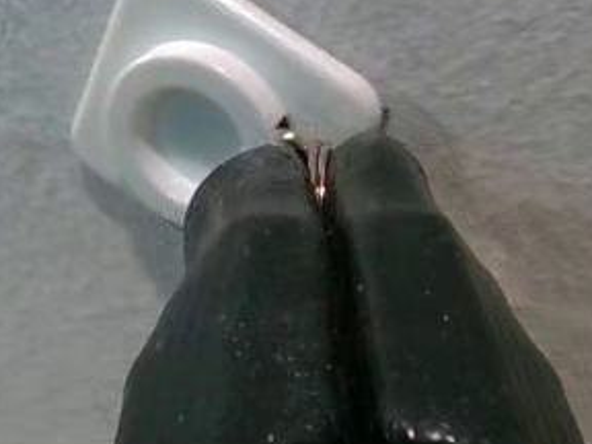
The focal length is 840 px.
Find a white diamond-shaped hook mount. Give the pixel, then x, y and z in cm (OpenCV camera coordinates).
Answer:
(202,95), at (-1.3, -1.7, 11.2)

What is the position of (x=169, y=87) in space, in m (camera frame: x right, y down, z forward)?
(-0.018, -0.019, 0.114)

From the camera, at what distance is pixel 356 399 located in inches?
2.57

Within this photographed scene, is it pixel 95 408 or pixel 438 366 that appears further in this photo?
pixel 95 408

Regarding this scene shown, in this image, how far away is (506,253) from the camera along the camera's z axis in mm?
112

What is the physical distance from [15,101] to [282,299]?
8.8 centimetres

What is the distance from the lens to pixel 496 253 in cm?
11.2

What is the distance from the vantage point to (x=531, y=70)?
0.318ft

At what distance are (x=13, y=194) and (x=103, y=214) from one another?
0.02 meters

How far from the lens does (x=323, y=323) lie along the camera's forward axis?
0.07 m

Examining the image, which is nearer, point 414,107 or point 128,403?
point 128,403

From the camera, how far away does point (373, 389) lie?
0.06m

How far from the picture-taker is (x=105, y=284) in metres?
0.15

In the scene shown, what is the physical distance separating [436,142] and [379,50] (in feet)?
0.05

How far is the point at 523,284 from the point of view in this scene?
11.3 cm

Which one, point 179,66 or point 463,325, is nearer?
point 463,325

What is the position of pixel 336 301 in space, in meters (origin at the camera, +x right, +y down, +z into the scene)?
(0.004, 0.007, 0.077)
